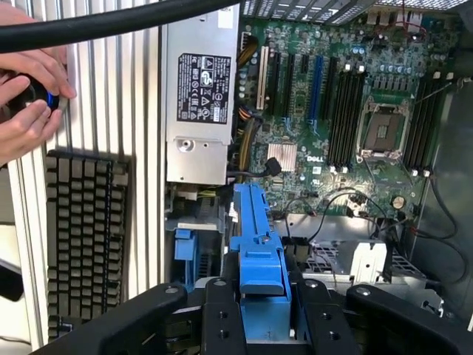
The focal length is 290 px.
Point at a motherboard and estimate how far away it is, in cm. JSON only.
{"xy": [340, 95], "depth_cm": 43.7}
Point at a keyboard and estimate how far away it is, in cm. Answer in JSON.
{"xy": [84, 229], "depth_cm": 46.1}
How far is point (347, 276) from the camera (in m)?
0.429
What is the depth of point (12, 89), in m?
0.372
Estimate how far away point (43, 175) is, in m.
0.470
